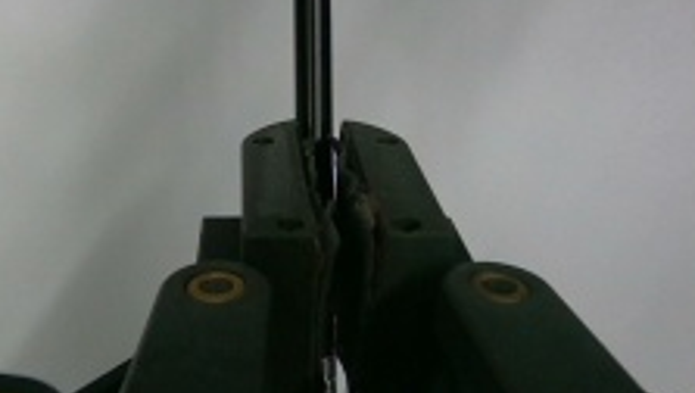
What depth would a depth sensor at the camera report for the spot at pixel <553, 160>? -> The distance from the camera to the spot at pixel <553, 160> is 20.2 cm.
Tell me: the spot at pixel <388, 210> or the spot at pixel <621, 76>, which is nearer the camera? -> Between the spot at pixel <621, 76> and the spot at pixel <388, 210>, the nearer to the camera turns out to be the spot at pixel <388, 210>.
Do you think the spot at pixel <291, 291> or the spot at pixel <235, 85> is closer to the camera? -> Comparing the spot at pixel <291, 291> and the spot at pixel <235, 85>, the smaller distance from the camera belongs to the spot at pixel <291, 291>.
which one closer to camera, the spot at pixel <624, 32> or the spot at pixel <10, 294>? -> Of the spot at pixel <624, 32> and the spot at pixel <10, 294>, nearest the camera position is the spot at pixel <10, 294>.
Not the pixel distance, the real one: how far is the spot at pixel <624, 32> from the spot at pixel <291, 291>? -> The real-world distance between the spot at pixel <624, 32> and the spot at pixel <291, 291> is approximately 17.3 cm.
